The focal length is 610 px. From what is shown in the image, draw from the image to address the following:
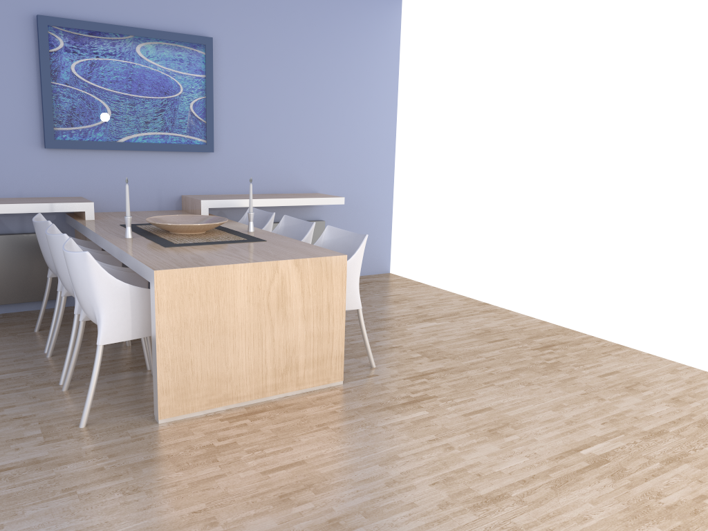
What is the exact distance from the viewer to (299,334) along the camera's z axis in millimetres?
3144

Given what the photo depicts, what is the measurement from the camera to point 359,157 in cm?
593

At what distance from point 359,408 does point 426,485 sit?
0.74 m

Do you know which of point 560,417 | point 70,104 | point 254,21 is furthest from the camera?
point 254,21

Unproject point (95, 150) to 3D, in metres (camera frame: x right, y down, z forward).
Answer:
(-1.95, -0.87, 4.62)

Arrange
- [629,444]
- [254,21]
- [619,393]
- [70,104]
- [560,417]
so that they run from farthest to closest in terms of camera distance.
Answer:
[254,21], [70,104], [619,393], [560,417], [629,444]

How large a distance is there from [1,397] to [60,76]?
94.7 inches

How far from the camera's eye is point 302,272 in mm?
3087

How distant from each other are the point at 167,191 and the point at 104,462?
292 cm

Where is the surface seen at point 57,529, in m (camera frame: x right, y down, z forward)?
(-0.98, 0.88, 2.03)

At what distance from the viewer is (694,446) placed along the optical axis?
9.06 feet

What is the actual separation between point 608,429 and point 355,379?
4.33 feet

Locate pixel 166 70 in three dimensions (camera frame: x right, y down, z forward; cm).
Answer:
(-145, -150, 474)

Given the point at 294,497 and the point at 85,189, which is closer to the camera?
the point at 294,497

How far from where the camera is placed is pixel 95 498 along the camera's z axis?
2215 millimetres

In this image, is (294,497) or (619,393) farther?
(619,393)

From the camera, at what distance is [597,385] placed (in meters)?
3.46

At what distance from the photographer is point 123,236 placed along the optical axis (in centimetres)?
360

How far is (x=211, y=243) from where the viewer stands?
3.41 meters

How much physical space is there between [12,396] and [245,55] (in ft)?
10.7

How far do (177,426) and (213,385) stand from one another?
0.82 feet

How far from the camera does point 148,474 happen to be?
2.38 m

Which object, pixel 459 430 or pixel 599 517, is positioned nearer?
pixel 599 517
